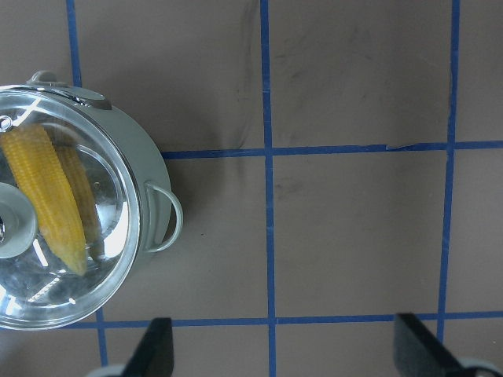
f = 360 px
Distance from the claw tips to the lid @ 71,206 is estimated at 33.6 cm.
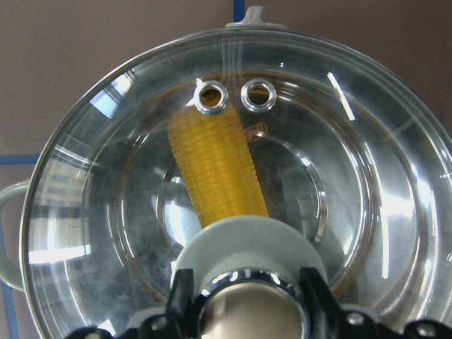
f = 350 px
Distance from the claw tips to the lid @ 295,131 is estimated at 13.5 cm.
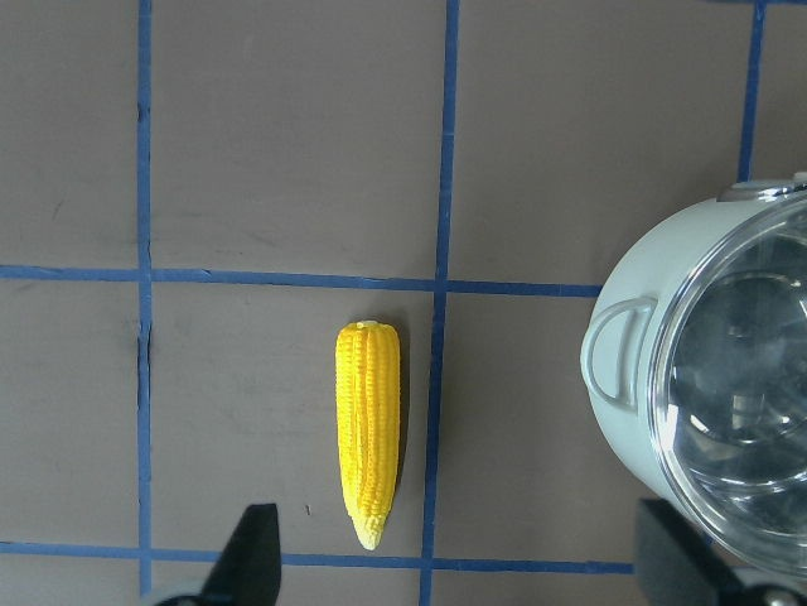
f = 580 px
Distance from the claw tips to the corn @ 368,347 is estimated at 27.8 cm.
